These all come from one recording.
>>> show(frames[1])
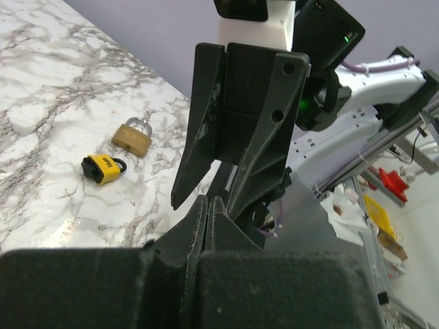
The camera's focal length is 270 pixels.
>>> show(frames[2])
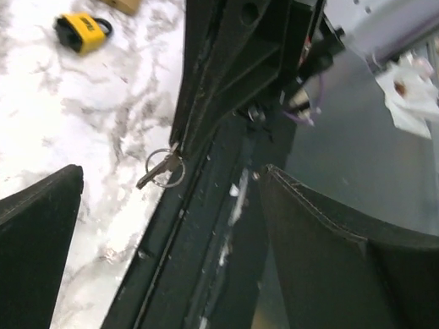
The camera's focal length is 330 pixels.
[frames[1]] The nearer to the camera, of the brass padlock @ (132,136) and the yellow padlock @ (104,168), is the yellow padlock.
